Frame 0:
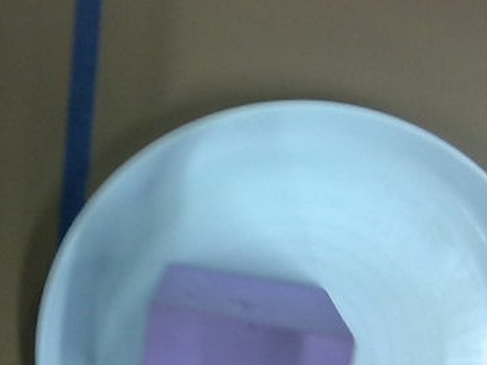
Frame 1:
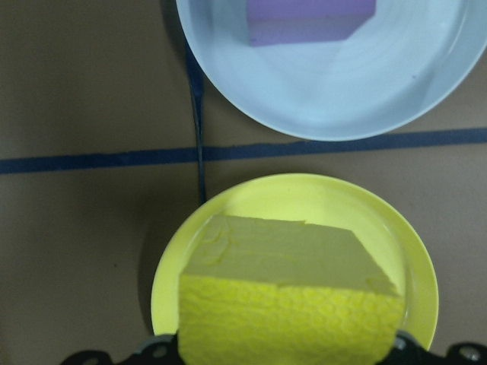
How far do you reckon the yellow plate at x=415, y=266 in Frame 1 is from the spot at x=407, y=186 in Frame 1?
5.4 cm
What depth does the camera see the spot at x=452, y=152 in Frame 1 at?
22.9 cm
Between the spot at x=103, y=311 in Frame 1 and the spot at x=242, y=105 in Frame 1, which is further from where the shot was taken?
The spot at x=103, y=311 in Frame 1
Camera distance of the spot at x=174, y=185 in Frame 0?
23.8 cm
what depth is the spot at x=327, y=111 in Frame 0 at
23.3 cm
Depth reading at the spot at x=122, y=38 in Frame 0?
23.9 cm
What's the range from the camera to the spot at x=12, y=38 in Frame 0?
23.8 cm
